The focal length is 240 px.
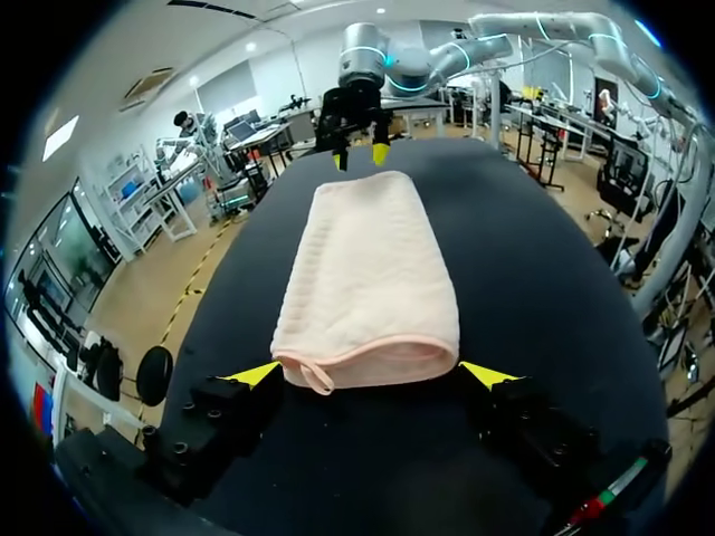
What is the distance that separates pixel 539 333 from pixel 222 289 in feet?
1.452

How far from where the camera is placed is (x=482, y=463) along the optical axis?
133mm

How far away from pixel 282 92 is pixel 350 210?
436.9 cm

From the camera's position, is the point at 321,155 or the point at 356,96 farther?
the point at 321,155

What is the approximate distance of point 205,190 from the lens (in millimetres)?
3156

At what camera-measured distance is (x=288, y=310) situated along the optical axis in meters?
0.244

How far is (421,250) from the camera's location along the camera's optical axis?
0.876 ft

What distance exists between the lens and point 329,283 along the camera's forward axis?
0.868 feet

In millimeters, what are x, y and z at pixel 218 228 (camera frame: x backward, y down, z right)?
(-2095, -510, -1558)

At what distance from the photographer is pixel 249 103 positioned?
3.033m

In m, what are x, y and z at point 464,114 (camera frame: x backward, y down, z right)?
(-2.953, -2.654, 1.583)

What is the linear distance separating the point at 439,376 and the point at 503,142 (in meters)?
3.624

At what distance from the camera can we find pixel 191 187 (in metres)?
2.989

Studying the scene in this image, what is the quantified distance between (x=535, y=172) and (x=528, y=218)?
7.650 ft

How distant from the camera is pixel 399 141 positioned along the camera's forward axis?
69.6 cm

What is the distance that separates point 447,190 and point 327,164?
0.376 metres

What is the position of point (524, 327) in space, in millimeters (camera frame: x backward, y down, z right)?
(-212, 55, 171)

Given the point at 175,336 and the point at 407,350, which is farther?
the point at 175,336

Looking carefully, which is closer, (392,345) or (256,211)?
(392,345)

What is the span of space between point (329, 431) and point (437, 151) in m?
0.683

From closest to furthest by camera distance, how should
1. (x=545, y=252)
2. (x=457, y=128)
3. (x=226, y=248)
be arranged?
(x=545, y=252), (x=226, y=248), (x=457, y=128)

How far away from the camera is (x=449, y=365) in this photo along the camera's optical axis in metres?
0.187

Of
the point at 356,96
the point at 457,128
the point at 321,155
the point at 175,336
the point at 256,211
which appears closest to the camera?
the point at 356,96
